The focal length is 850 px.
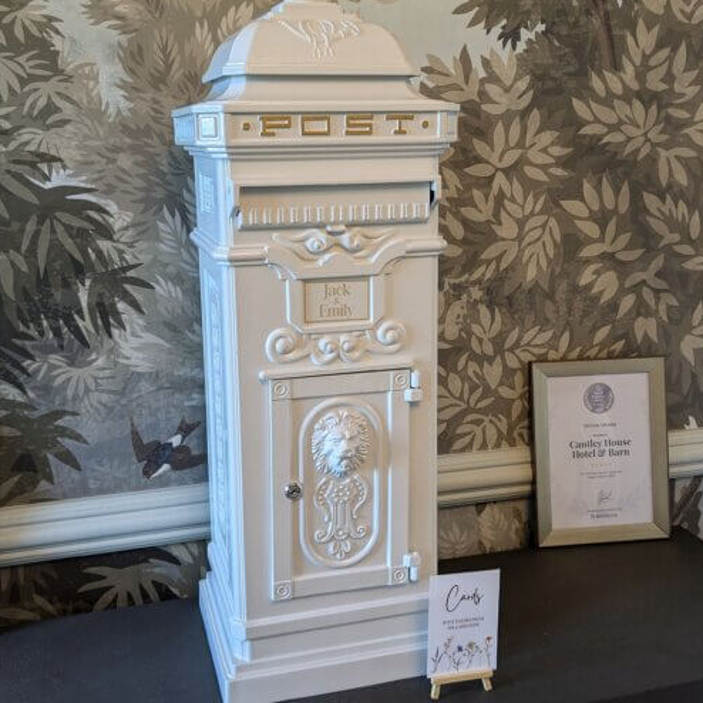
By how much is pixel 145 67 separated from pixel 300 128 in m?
0.39

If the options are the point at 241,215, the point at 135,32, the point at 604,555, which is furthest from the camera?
the point at 604,555

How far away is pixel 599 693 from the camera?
1.22 meters

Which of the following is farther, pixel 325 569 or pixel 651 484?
pixel 651 484

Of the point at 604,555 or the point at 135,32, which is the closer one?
the point at 135,32

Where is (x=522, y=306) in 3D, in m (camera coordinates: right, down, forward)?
(0.31, -0.08, 1.53)

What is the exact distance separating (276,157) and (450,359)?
2.00 feet

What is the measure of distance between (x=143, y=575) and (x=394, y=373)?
0.63 meters

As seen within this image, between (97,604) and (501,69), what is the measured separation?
1.13 m

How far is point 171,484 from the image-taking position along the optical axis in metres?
1.44

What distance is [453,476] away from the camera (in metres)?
1.55

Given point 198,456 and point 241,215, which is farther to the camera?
point 198,456

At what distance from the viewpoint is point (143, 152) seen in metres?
1.31

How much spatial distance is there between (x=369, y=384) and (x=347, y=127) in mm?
341

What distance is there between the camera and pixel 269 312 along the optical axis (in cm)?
109

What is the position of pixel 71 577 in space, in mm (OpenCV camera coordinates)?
(-470, 379, 1428)

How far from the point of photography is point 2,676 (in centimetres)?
125

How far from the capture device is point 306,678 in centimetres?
120

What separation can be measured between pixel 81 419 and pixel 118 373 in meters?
0.09

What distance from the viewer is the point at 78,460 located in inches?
54.6

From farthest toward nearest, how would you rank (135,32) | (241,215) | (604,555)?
(604,555) > (135,32) > (241,215)

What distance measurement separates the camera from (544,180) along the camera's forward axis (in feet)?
4.88

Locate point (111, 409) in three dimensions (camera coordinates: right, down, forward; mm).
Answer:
(-392, 94, 1384)
